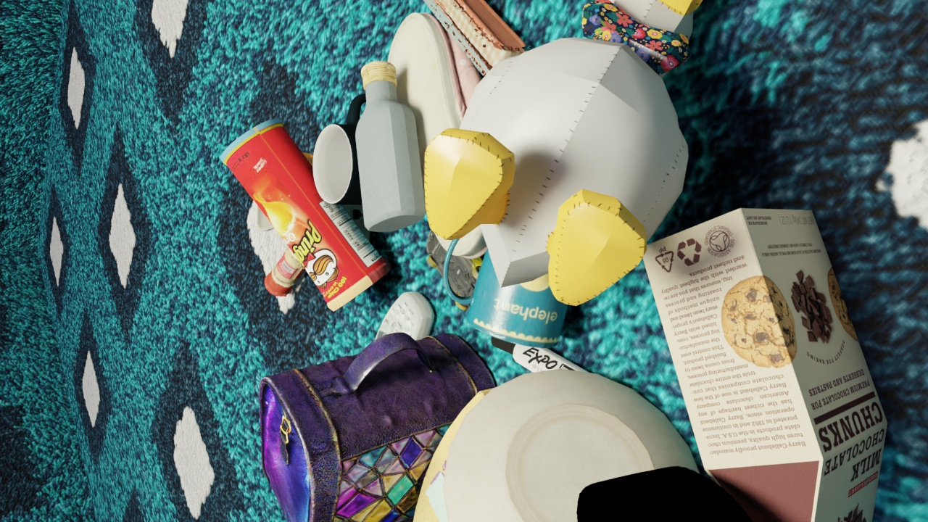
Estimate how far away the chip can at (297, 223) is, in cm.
76.5
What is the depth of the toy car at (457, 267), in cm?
67.3
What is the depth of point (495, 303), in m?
0.52
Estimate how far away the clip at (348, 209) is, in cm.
83.7
